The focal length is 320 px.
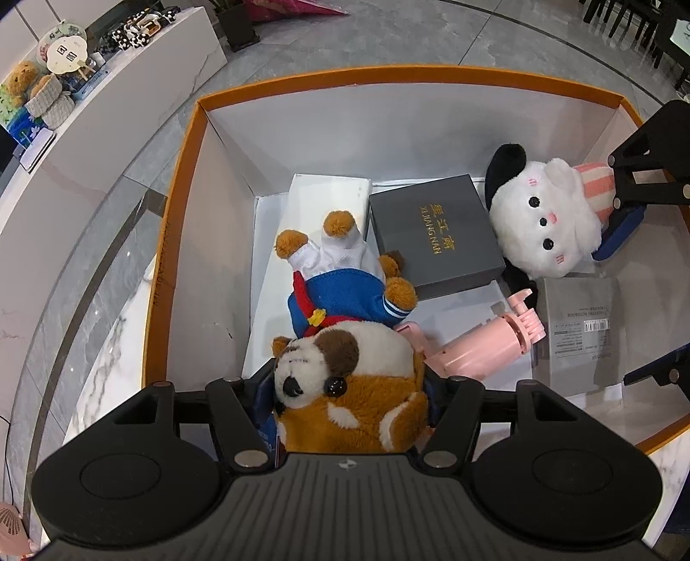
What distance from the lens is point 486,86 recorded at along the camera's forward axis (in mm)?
126

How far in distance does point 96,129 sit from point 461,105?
0.994 meters

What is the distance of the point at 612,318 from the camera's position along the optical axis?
159mm

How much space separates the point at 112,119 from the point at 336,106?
952mm

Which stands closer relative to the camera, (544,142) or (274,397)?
(274,397)

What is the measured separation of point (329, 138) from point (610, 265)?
22.0 centimetres

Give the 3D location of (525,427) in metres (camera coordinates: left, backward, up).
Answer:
(-0.045, -0.064, -0.035)

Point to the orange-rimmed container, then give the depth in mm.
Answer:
(388, 74), 124 mm

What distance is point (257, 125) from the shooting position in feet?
0.513

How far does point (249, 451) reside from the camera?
0.062 meters

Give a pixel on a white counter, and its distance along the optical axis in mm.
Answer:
(108, 108), 638 mm

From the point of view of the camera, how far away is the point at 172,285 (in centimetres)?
12.9

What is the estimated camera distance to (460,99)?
13.6 cm

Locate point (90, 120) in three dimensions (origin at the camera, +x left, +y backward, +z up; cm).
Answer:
(72.0, -60.7, 47.3)

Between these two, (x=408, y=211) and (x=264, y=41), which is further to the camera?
(x=264, y=41)

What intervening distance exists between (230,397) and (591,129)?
0.764 feet

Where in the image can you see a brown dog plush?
(345,358)

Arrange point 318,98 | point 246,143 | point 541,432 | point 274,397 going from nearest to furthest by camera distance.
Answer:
point 541,432
point 274,397
point 318,98
point 246,143

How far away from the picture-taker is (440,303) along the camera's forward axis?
0.193 m

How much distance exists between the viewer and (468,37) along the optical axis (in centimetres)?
85.1

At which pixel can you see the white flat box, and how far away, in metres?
(328, 194), 0.199 metres
